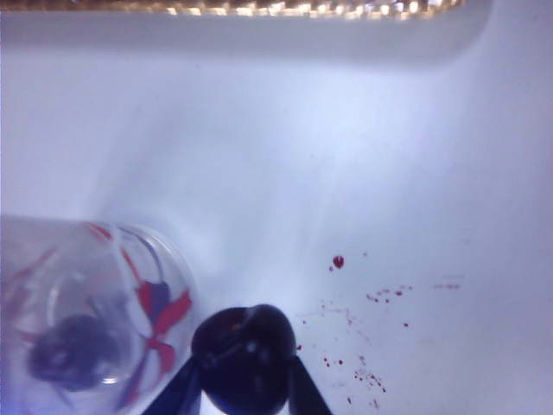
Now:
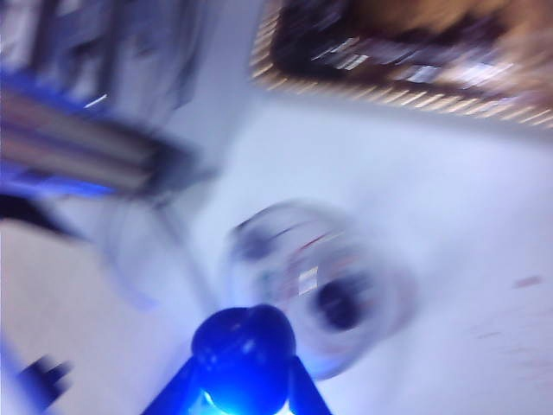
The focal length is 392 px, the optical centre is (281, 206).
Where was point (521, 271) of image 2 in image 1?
[318, 255]
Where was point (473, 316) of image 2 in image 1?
hidden
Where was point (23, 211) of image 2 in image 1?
out of view
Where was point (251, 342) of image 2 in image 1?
moved
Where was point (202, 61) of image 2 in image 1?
out of view
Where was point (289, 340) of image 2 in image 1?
on the gripper
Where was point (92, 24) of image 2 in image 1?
out of view
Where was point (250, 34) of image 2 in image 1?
out of view
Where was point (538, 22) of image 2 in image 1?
out of view
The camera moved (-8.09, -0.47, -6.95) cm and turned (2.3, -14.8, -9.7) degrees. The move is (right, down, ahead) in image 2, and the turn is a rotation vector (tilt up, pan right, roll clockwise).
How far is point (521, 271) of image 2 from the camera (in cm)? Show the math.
Same point in image 1: (318, 255)
Lens distortion: small
Corrected for the turn = (318, 255) rotated by (-2.3, 14.8, 9.7) degrees = (414, 289)
Shift in x = 414 - 521 = -107 px
Pixels from centre = 414 - 281 = 133 px
Depth = (focal length * move right - pixels from centre * move ahead) / shift = (392 * (-8.09) - 133 * (-6.95)) / (-107) = (-3171.28 - (-924.35)) / (-107) = -2246.93 / (-107) = 21.0 cm
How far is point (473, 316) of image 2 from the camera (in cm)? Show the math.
Same point in image 1: hidden, so can't triangulate
Depth: about 22.2 cm
